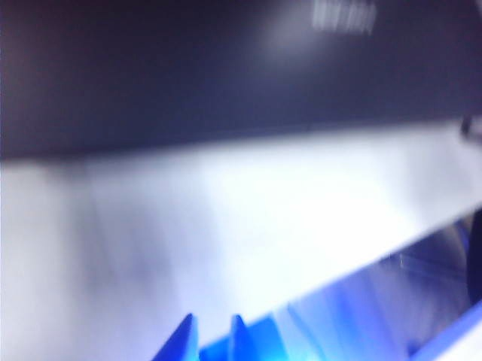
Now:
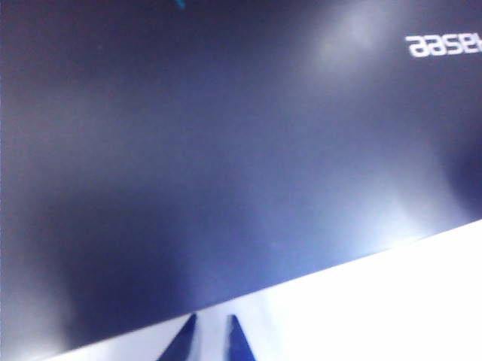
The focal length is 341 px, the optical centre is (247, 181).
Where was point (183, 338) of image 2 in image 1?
on the gripper
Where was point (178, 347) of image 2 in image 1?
on the gripper
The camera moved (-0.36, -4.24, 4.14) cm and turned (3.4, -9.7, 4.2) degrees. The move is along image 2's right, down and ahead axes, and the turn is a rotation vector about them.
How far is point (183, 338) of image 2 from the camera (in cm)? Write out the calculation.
Match in image 1: it moves with the camera, so can't triangulate
Depth ≈ 8.3 cm
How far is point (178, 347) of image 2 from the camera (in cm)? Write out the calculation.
Match in image 1: it moves with the camera, so can't triangulate
Depth ≈ 8.0 cm
